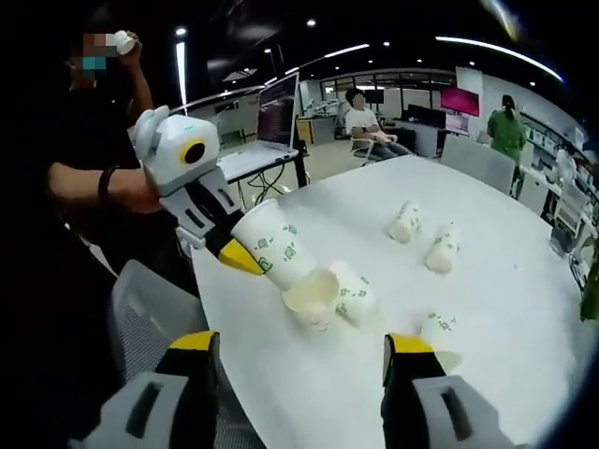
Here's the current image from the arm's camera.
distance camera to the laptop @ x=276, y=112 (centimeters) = 54
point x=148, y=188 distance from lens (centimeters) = 17
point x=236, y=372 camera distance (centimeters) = 24
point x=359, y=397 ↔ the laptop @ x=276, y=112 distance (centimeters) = 73
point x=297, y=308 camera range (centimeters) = 22
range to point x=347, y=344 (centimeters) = 25
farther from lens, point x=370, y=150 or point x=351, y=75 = point x=351, y=75
